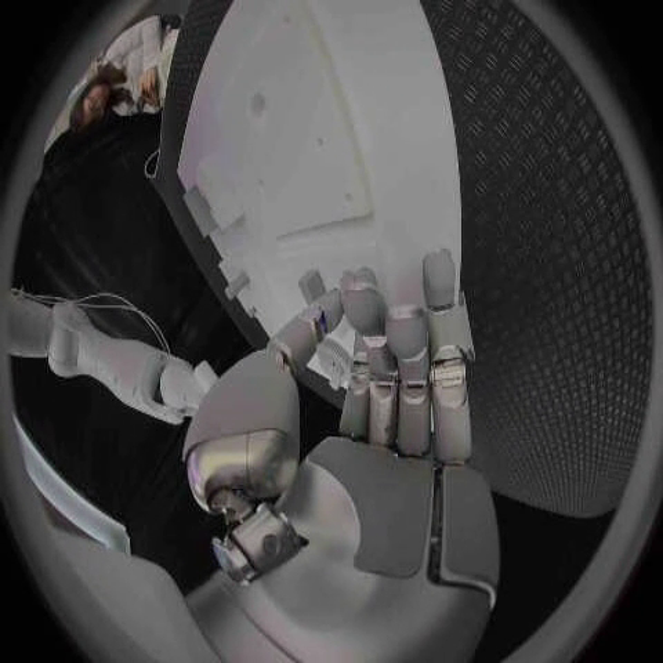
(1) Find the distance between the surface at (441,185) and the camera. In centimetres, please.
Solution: The depth is 7.3 cm.
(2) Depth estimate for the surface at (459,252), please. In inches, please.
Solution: Close to 3.5 in.
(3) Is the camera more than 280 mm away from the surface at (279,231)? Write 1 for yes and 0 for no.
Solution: 0
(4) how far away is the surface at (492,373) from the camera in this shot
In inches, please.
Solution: Roughly 4.6 in.
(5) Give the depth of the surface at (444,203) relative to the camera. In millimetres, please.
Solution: It's roughly 78 mm from the lens.
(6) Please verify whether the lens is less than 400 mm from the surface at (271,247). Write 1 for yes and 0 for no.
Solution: 1
